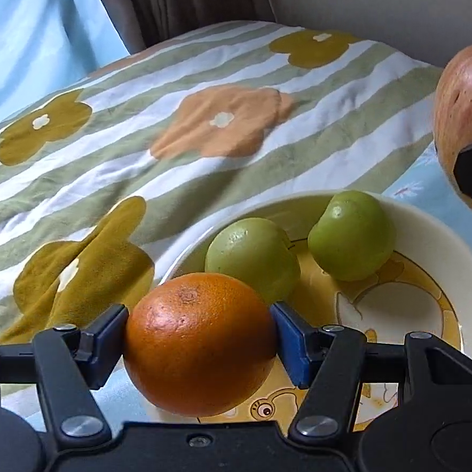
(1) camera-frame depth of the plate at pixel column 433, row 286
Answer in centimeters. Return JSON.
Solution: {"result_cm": 21.0}
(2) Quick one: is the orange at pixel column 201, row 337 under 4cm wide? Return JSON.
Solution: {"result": false}
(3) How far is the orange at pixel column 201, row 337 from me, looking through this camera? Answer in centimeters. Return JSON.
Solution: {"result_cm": 11.6}
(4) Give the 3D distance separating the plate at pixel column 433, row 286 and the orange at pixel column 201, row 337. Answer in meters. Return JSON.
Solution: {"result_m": 0.169}
